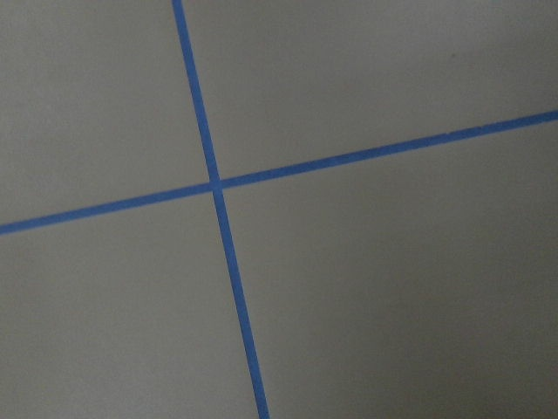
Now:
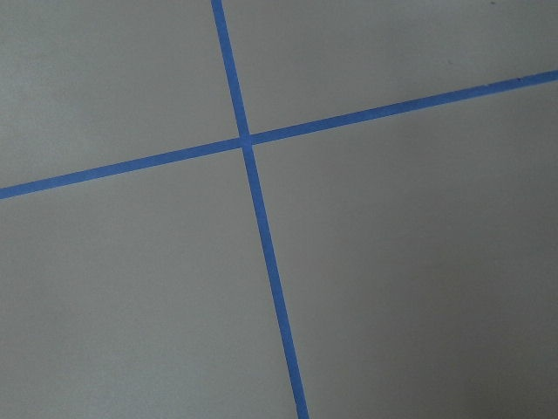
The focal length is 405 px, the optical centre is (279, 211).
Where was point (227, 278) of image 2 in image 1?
[197, 318]
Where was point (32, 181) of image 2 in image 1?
[11, 223]
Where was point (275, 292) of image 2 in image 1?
[243, 332]
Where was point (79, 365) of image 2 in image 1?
[55, 401]
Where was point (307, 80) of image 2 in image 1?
[275, 127]
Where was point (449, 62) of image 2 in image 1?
[411, 110]
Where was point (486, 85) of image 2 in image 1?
[447, 132]
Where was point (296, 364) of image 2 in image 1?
[263, 401]
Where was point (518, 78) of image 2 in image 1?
[478, 126]
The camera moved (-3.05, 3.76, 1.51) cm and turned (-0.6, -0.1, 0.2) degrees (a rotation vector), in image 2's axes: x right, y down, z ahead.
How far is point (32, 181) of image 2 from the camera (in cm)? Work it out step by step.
Same point in image 1: (11, 223)
Lens distortion: small
Corrected for the turn = (11, 223) rotated by (0.6, 0.1, -0.2) degrees = (12, 220)
Shift in y = 220 - 181 = 39 px
Pixels from centre = 220 - 211 = 9 px
Depth = (focal length × move down - pixels from centre × move ahead) / shift = (405 × 3.76 - 9 × 1.51) / 39 = (1522.8 - 13.59) / 39 = 1509.21 / 39 = 38.7 cm
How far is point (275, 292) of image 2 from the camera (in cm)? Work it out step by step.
Same point in image 1: (243, 332)
Lens distortion: small
Corrected for the turn = (243, 332) rotated by (0.6, 0.1, -0.2) degrees = (244, 327)
Shift in y = 327 - 292 = 35 px
Pixels from centre = 327 - 211 = 116 px
Depth = (focal length × move down - pixels from centre × move ahead) / shift = (405 × 3.76 - 116 × 1.51) / 35 = (1522.8 - 175.16) / 35 = 1347.64 / 35 = 38.5 cm
